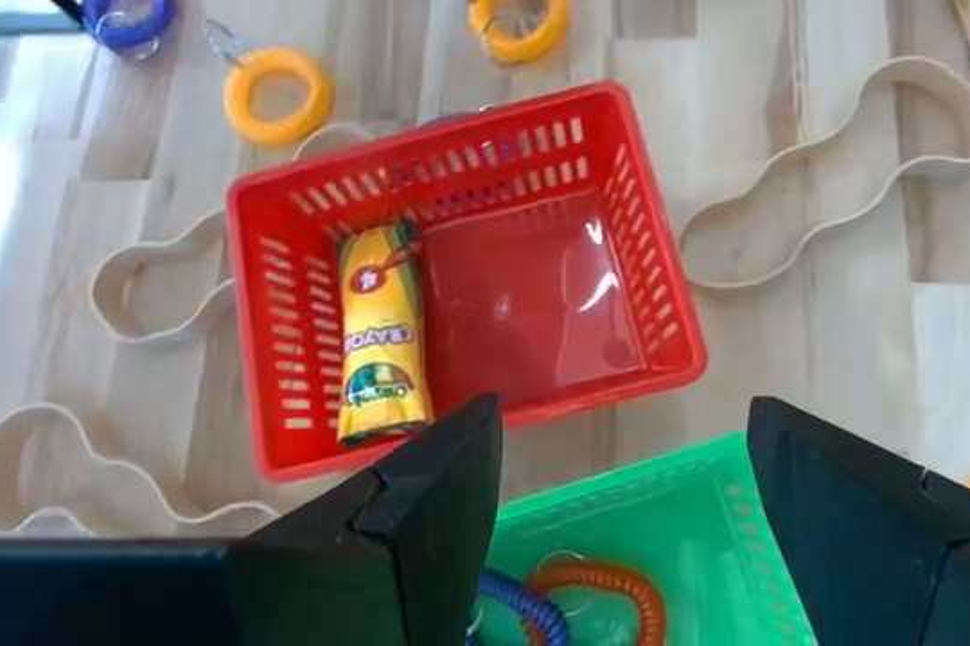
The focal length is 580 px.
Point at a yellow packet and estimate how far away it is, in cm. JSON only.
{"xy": [383, 377], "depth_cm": 20.8}
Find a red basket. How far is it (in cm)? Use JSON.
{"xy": [563, 331], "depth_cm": 24.8}
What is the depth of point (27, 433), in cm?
25.6
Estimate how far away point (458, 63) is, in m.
0.28
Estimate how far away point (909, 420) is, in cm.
23.0
